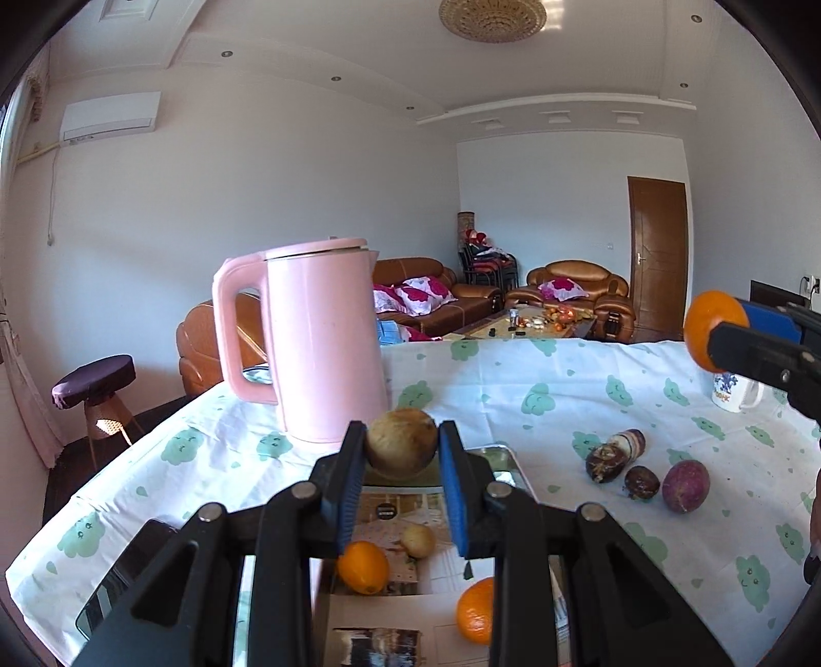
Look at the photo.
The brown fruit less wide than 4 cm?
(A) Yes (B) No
A
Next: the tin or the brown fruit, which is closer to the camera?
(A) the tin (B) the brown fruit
B
